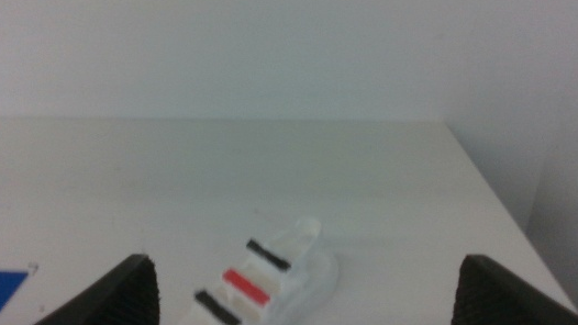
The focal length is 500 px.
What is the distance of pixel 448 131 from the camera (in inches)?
24.65

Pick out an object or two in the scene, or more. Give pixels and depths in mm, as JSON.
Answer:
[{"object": "shoe", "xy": [256, 293], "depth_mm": 313}]

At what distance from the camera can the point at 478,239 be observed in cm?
42.5

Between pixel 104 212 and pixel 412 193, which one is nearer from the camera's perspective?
pixel 104 212

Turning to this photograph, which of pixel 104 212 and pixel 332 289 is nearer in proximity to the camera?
pixel 332 289

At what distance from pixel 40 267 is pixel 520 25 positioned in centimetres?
57.1

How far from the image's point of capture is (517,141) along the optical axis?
670mm

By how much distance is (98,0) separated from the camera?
57.5 cm

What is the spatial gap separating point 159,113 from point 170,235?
0.863 feet

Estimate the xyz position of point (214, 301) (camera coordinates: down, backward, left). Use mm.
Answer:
(88, -315, 47)

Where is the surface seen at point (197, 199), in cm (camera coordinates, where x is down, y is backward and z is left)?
(3.5, -47.3, 8.7)

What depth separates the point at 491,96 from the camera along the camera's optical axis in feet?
2.097

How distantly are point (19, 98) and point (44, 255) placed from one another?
1.043 feet

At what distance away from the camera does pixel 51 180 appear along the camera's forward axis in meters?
0.497

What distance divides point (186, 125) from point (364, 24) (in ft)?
0.823

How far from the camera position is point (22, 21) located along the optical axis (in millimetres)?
585

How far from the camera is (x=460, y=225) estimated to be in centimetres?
44.4
